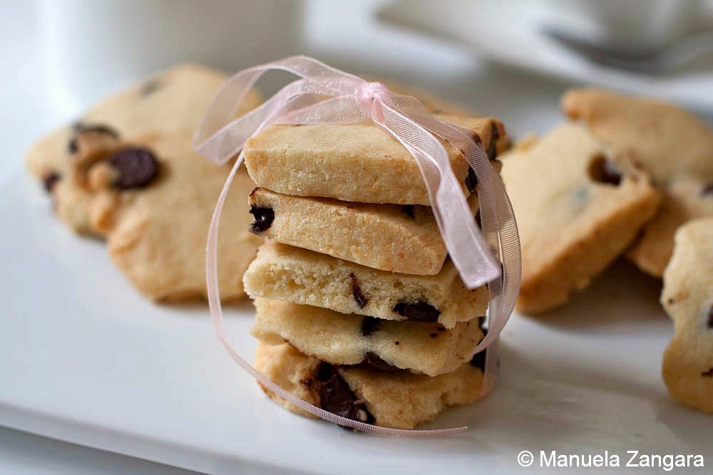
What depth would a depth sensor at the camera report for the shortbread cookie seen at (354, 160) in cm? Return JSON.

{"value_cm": 26.4}

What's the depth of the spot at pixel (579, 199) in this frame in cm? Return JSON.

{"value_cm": 33.5}

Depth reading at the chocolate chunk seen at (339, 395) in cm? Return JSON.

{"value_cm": 28.3}

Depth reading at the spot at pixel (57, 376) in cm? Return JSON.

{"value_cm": 29.8}

